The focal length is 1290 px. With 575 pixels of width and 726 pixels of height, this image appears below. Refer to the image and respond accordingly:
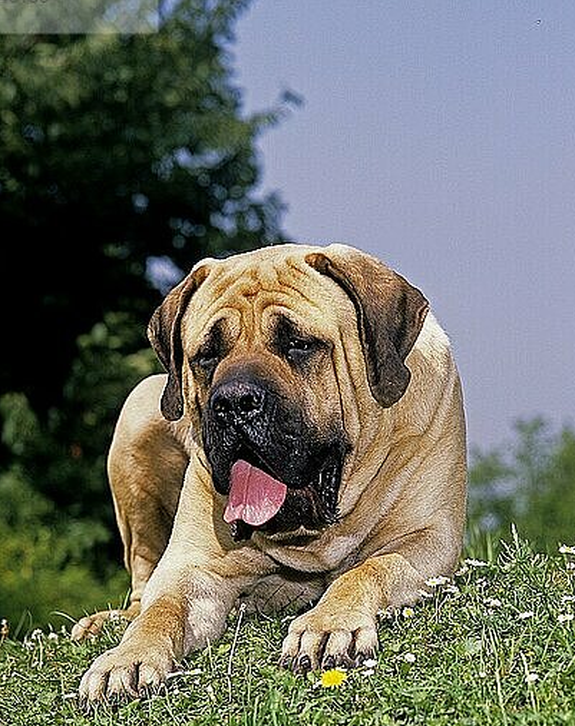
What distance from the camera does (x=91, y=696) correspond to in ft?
12.1

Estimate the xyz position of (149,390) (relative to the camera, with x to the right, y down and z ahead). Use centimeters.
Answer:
(-58, 12, 547)

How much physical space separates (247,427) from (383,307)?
630 mm

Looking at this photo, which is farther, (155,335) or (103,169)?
(103,169)

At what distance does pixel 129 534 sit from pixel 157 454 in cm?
46

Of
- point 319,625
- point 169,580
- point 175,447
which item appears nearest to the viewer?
point 319,625

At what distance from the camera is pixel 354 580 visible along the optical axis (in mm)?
3876

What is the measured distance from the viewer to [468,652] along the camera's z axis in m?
3.45

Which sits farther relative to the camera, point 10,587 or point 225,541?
point 10,587

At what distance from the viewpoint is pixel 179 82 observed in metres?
12.5

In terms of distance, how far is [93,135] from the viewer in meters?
12.6

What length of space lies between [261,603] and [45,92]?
26.8 feet

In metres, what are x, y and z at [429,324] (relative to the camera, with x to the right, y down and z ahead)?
(0.52, -0.14, 4.70)

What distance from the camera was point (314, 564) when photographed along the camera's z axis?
14.3 ft

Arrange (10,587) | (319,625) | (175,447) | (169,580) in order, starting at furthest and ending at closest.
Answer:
1. (10,587)
2. (175,447)
3. (169,580)
4. (319,625)

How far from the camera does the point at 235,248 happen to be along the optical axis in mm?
13002

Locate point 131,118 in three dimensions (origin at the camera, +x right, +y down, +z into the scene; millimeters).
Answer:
(-1524, -2391, 12556)

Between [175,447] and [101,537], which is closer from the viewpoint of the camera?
[175,447]

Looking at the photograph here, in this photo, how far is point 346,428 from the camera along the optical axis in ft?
13.4

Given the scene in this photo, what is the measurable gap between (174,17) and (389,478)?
31.4 feet

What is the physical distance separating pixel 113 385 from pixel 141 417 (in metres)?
7.39

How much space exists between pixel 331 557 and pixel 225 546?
0.37 m

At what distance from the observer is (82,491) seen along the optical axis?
1333 centimetres
